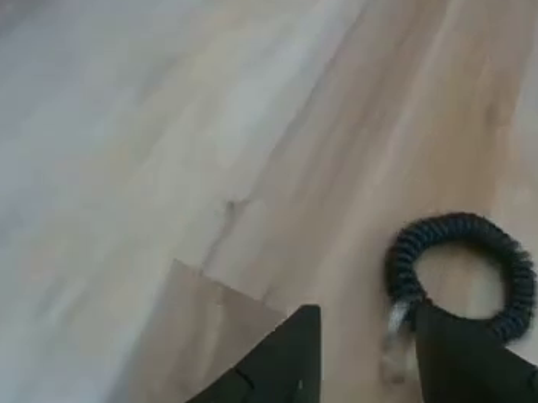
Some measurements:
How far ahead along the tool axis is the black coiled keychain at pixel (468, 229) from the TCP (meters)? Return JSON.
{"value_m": 0.057}
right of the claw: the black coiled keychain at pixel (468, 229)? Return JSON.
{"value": true}
